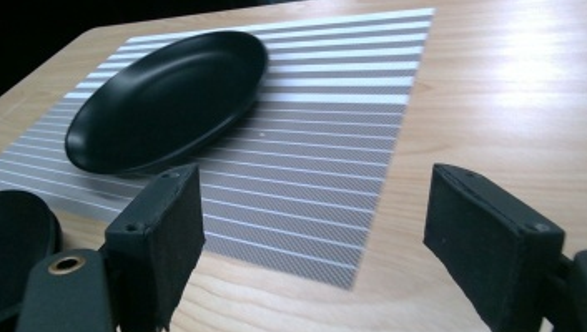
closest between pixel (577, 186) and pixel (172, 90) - pixel (577, 186)
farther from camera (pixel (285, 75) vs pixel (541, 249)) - pixel (285, 75)
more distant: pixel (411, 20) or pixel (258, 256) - pixel (411, 20)
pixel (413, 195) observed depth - 220 mm
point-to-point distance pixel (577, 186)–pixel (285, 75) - 247 mm
